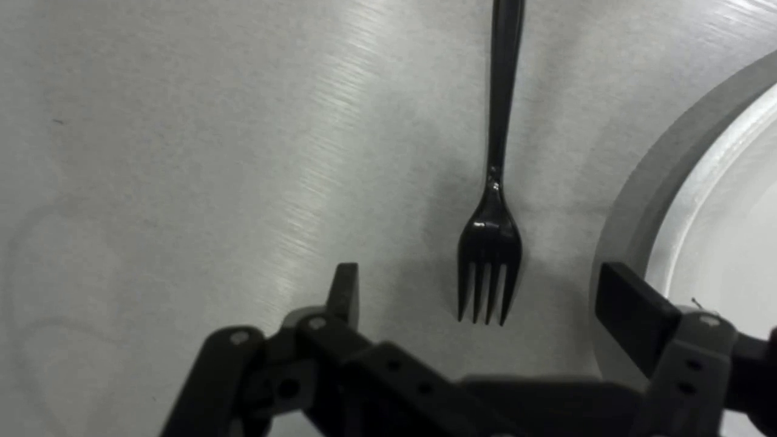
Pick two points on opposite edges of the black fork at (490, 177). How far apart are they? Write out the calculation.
Real size ≈ 13.3 cm
Endpoints: (489, 323), (492, 28)
Apparent size = √((492 - 489)² + (323 - 28)²) = 295 px
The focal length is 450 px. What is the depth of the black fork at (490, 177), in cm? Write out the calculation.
Depth = focal length × real size / apparent size = 450 × 13.3 / 295 = 20.3 cm
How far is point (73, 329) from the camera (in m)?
0.267
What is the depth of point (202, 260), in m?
0.239
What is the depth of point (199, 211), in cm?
23.1
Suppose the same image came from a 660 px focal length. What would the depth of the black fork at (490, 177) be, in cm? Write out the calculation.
Depth = focal length × real size / apparent size = 660 × 13.3 / 295 = 29.8 cm
